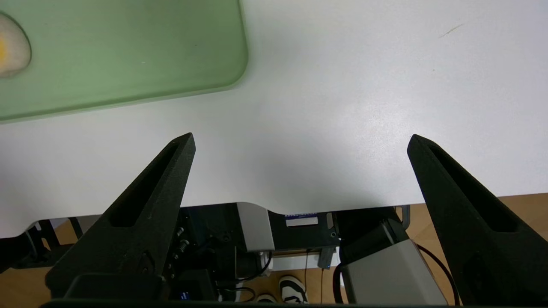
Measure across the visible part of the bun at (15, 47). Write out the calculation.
True size ≈ 5.6 cm
Endpoints: (15, 21), (15, 74)
Apparent size = 74 − 21 = 53 px
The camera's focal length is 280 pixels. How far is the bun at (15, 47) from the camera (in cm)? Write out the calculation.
Depth = focal length × true size ÷ apparent size = 280 × 5.6 ÷ 53 = 29.6 cm
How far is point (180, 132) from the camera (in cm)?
33.2
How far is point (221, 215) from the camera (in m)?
0.496
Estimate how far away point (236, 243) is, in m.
0.518
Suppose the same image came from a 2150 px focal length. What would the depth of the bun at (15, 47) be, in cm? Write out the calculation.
Depth = focal length × true size ÷ apparent size = 2150 × 5.6 ÷ 53 = 227.2 cm
